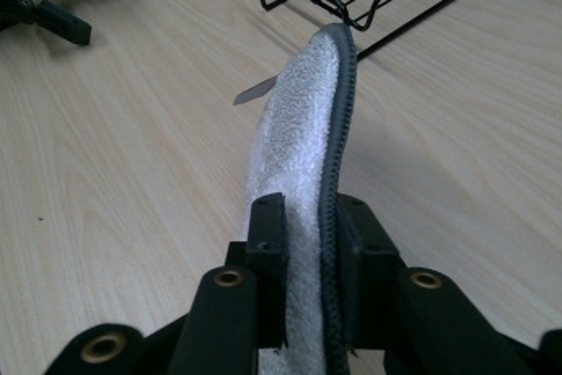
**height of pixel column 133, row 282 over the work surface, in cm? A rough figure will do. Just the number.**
0

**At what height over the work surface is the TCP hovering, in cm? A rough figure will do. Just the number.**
7

